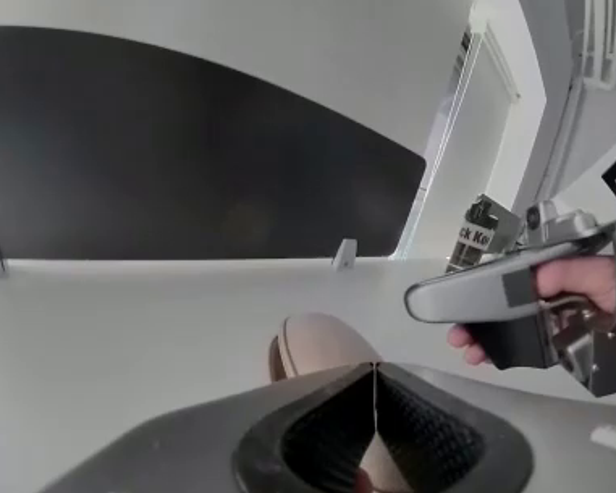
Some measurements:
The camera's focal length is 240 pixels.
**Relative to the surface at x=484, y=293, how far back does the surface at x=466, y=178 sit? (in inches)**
36.2

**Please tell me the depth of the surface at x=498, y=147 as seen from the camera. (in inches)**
44.3

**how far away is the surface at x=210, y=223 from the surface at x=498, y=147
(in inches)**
63.2

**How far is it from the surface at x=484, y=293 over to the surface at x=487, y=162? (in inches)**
56.8

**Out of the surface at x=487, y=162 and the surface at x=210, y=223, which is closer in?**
surface at x=210, y=223

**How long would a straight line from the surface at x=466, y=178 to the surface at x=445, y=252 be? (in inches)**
16.7

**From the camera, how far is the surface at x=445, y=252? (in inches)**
46.8

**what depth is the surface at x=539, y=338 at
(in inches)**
4.3

